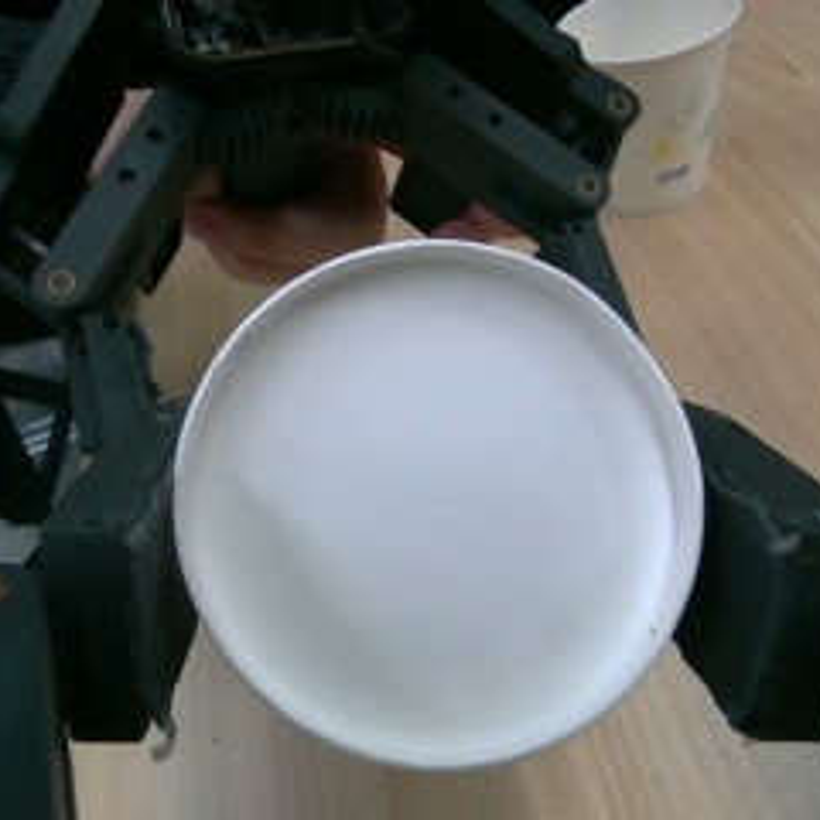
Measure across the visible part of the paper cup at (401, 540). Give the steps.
True span ≈ 5.4 cm
Endpoints: (256, 686), (621, 321)
Apparent span = √((621 − 256)² + (686 − 321)²) = 516 px
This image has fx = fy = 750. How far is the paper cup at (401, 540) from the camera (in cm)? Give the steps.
Distance = focal length × true span ÷ apparent span = 750 × 5.4 ÷ 516 = 7.8 cm
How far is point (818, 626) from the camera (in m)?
0.07
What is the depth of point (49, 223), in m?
0.14
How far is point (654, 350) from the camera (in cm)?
29.2
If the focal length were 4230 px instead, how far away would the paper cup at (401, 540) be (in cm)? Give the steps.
Distance = focal length × true span ÷ apparent span = 4230 × 5.4 ÷ 516 = 44.3 cm
